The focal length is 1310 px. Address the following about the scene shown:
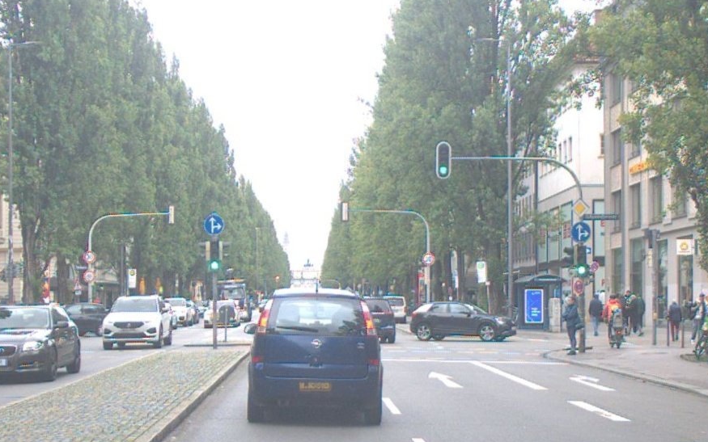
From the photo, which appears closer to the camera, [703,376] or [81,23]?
[703,376]

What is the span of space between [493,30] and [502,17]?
815mm

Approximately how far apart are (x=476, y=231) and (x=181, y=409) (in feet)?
197

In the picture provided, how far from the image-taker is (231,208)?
3944cm

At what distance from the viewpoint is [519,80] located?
7196 cm

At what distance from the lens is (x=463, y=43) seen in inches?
2920

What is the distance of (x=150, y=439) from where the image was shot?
12.5 meters

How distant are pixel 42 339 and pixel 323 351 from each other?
34.6 ft

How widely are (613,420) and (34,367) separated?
38.5ft

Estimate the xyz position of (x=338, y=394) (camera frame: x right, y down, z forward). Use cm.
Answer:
(-18, 194, 1524)

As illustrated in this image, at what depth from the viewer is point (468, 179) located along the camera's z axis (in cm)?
7492

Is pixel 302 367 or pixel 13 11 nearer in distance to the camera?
pixel 302 367

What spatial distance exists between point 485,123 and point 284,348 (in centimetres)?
5641

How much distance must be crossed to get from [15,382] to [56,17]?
2072 inches

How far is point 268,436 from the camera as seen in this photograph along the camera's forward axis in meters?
14.3

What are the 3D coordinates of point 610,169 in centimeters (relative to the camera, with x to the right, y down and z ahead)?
(1497, -285, 7716)

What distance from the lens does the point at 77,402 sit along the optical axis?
667 inches

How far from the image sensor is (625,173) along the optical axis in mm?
73340

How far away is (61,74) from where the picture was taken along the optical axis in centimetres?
7617

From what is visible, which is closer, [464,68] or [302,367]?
[302,367]

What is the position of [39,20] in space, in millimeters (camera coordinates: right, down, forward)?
(-17738, -10759, 73620)

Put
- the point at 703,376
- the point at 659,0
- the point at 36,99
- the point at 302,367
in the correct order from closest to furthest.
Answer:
the point at 302,367, the point at 703,376, the point at 659,0, the point at 36,99

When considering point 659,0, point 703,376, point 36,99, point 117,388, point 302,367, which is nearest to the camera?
point 302,367
